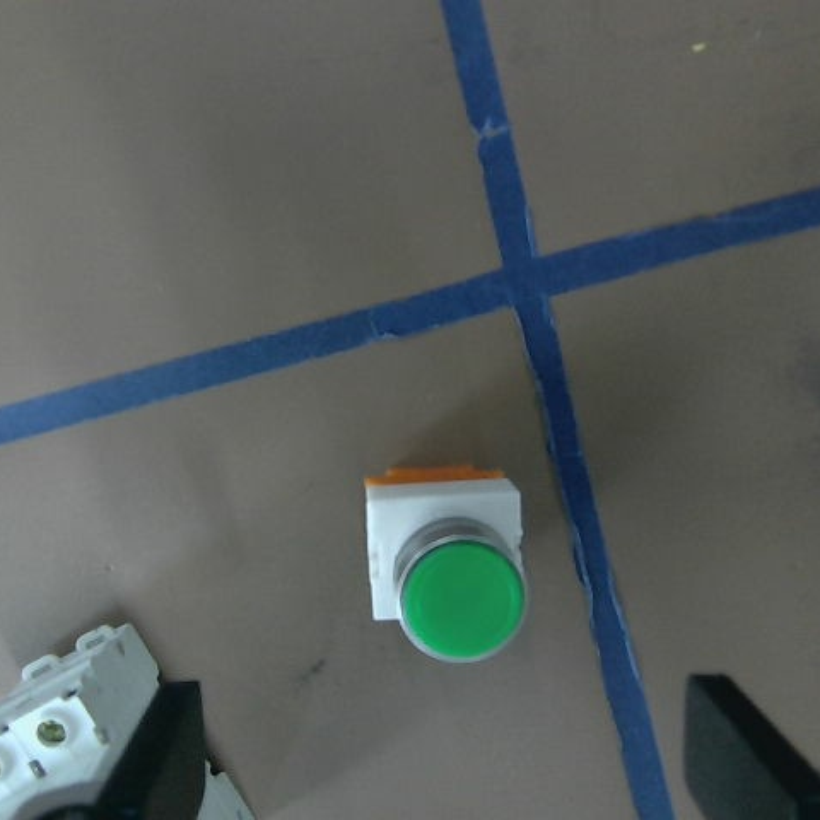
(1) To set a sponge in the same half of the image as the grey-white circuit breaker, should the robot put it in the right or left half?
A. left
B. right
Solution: A.
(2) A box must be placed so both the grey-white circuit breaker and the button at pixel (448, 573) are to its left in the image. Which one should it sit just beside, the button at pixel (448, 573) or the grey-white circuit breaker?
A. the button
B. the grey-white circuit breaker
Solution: A.
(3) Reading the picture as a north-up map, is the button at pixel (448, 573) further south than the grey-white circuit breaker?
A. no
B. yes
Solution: A.
